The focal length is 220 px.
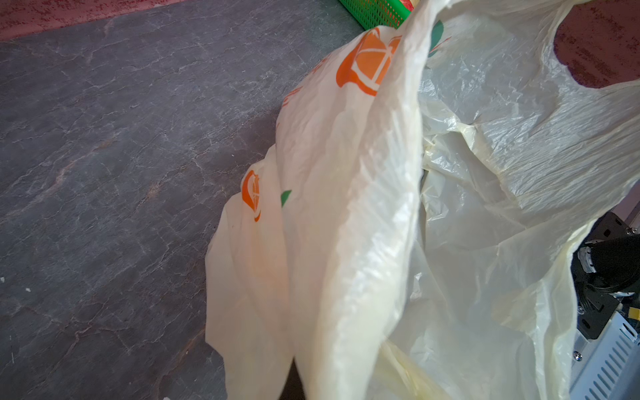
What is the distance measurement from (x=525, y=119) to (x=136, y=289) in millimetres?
397

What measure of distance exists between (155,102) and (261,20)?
10.23 inches

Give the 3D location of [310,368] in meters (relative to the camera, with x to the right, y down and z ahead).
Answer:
(-0.002, 0.045, 0.064)

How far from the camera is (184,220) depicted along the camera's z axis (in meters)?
0.281

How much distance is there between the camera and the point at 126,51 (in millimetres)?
374

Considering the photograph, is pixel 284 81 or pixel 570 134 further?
pixel 284 81

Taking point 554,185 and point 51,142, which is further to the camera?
point 51,142

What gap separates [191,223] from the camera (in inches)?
11.03

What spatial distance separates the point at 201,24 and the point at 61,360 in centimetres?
49.4

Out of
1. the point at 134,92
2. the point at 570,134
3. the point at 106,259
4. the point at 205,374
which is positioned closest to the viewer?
the point at 570,134

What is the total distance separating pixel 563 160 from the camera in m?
0.169

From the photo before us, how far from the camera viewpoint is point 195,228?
10.97 inches

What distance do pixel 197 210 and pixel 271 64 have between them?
0.898ft

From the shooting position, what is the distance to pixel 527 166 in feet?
0.591

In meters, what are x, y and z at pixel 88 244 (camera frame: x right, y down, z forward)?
(-0.263, 0.049, 0.258)

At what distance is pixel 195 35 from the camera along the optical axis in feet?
1.334

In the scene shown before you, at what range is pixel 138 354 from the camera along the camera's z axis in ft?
0.739

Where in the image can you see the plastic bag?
[346,208]
